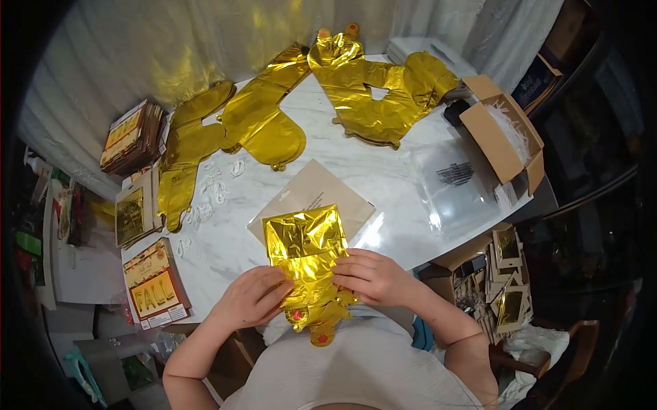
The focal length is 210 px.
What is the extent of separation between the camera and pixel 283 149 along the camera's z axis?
1.430 feet

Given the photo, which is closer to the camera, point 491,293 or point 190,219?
point 190,219

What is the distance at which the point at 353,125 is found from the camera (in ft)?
1.48

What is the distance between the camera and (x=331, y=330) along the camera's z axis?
0.29m

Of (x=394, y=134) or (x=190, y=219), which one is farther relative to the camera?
(x=394, y=134)

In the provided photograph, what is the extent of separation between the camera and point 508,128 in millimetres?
404

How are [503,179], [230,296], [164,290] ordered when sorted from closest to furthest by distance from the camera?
[230,296] → [164,290] → [503,179]

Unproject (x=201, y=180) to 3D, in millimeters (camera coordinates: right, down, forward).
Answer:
(-294, -38, 408)

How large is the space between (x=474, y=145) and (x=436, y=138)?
0.12 m

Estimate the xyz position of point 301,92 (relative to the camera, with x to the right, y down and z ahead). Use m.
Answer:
(-0.079, -0.274, 0.493)

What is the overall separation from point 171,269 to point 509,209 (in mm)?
823

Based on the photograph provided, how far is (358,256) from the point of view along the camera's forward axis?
33.5cm

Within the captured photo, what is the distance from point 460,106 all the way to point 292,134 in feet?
1.55

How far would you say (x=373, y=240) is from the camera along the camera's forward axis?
37.9 cm

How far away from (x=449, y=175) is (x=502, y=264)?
564 mm

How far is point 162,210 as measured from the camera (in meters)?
0.38

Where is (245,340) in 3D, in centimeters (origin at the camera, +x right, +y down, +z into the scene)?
(-25.2, 41.8, 47.4)

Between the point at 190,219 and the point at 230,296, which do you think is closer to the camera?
the point at 230,296

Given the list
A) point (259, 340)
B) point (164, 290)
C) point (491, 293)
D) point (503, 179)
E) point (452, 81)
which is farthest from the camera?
point (491, 293)

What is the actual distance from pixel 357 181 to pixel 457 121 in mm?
339

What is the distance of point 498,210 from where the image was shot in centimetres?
40.1

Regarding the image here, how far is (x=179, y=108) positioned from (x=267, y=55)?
0.32 metres

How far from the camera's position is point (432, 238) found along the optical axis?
0.38 metres
